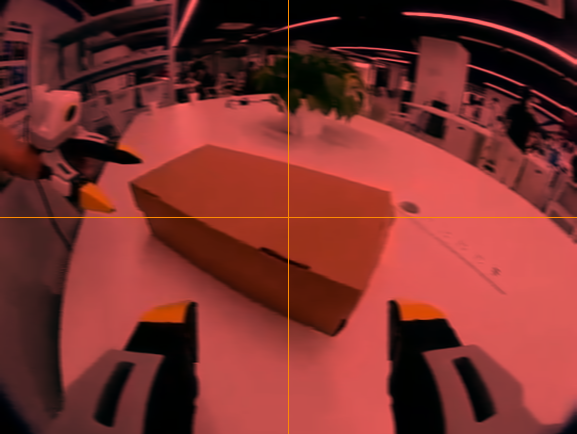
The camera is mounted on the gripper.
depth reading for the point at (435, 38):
121.4 inches
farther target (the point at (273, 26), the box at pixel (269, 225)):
the point at (273, 26)
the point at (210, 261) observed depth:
9.0 inches
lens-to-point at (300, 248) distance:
6.6 inches
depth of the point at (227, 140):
25.6 inches
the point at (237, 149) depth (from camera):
22.8 inches
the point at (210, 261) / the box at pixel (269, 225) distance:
3.5 inches
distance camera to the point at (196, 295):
8.9 inches
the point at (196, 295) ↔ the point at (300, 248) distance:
5.6 inches
